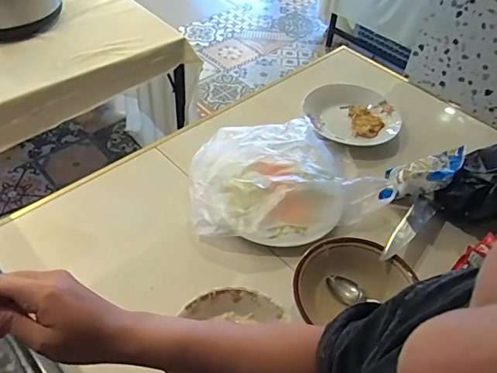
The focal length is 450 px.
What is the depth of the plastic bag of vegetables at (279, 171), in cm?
78.6
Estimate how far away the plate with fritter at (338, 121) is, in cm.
93.6
